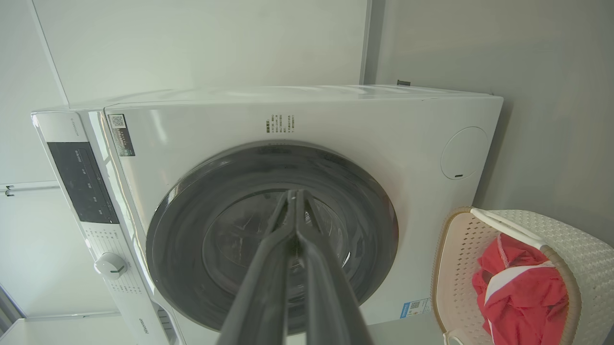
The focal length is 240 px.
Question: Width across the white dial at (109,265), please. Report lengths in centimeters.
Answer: Probably around 5.6 cm.

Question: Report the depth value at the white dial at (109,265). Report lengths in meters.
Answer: I'd estimate 0.477 m.

